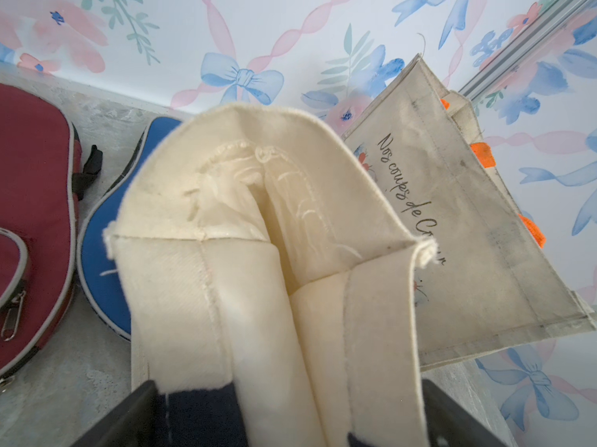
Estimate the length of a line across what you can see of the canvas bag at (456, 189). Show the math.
Real span ≈ 32.5 cm
Endpoints: (412, 59), (510, 345)
Span in pixels = √((510 - 412)² + (345 - 59)²) = 302 px
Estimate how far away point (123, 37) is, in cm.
34.3
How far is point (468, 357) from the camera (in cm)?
26.1
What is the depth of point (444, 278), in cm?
27.6
